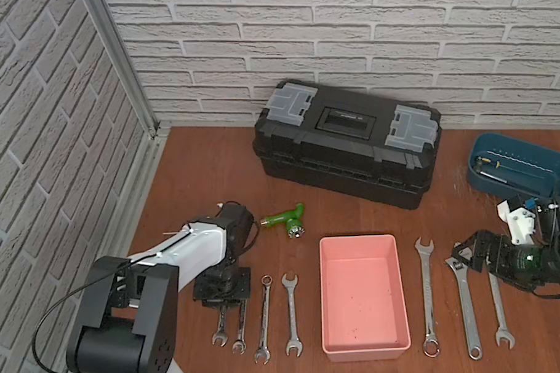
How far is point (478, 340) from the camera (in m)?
0.86
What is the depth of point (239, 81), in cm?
115.5
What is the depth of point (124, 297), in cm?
51.1
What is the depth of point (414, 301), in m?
0.91
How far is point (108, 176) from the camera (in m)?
1.05
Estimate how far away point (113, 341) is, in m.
0.47
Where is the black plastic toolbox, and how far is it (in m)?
(309, 136), 0.972 m
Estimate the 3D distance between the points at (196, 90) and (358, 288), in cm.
66.8
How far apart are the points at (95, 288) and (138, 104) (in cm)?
80.0
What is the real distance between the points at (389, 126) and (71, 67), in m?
0.67
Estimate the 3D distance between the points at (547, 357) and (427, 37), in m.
0.73
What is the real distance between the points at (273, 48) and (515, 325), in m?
0.81
